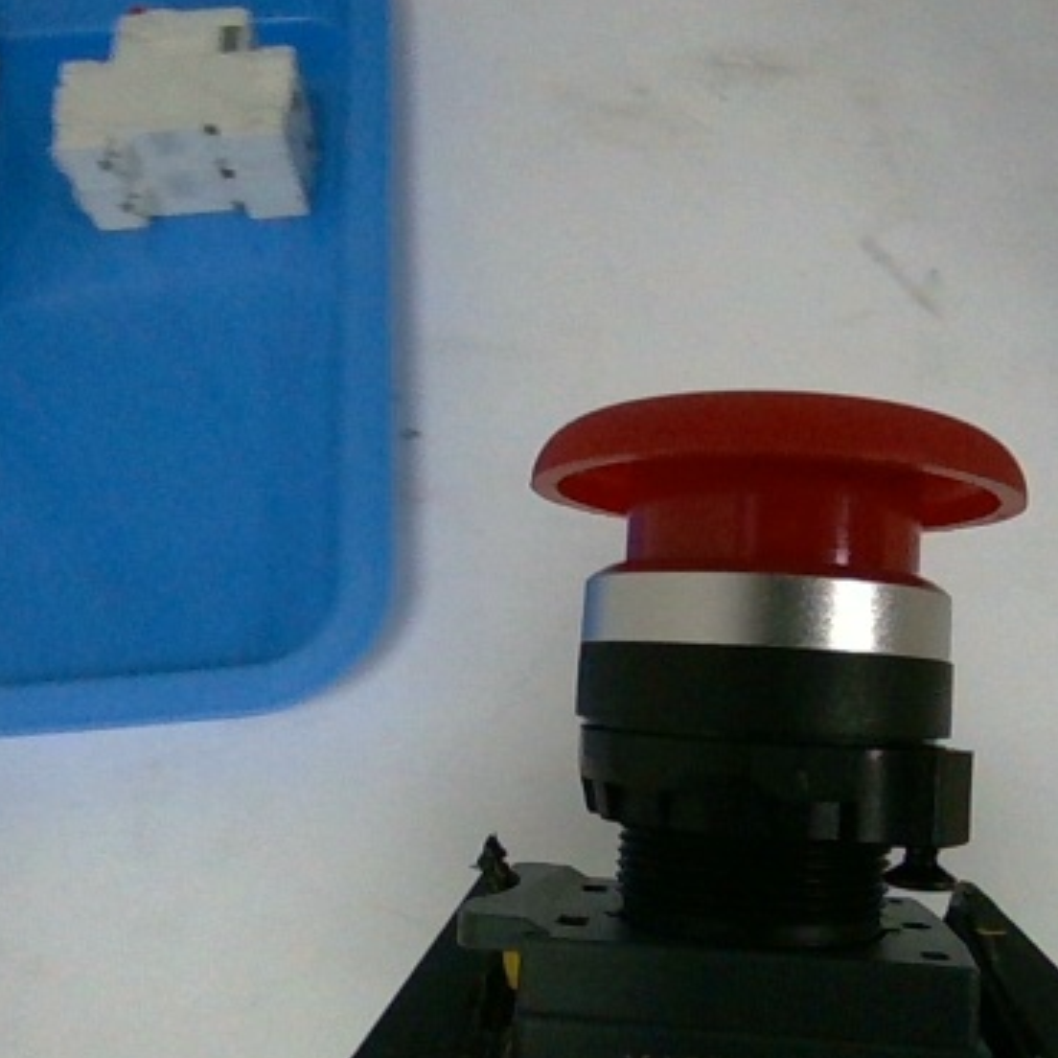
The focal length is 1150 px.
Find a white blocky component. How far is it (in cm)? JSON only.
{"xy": [185, 130], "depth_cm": 36.9}
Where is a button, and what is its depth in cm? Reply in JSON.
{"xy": [771, 651], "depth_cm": 7.7}
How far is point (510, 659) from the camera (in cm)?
32.2
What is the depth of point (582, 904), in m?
0.085
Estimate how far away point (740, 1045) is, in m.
0.073
